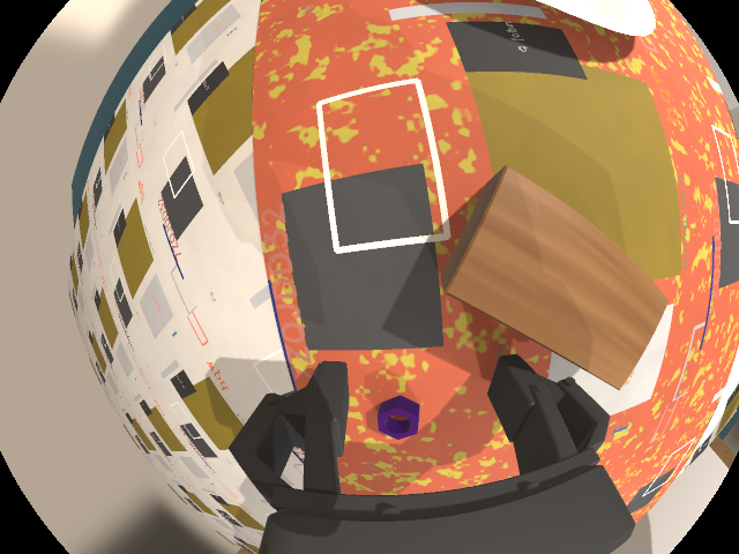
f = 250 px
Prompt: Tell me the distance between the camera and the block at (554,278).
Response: Maybe 62 millimeters.

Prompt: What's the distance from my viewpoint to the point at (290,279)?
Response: Looks like 117 millimeters.

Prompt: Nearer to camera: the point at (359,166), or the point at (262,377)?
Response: It looks like the point at (359,166) is nearer.

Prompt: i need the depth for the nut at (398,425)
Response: Looks like 113 millimeters.

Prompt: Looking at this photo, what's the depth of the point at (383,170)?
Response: 99 millimeters, roughly.

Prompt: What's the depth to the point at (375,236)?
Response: Depth: 104 millimeters.

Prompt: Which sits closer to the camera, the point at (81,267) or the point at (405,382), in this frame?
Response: Looks like the point at (405,382).

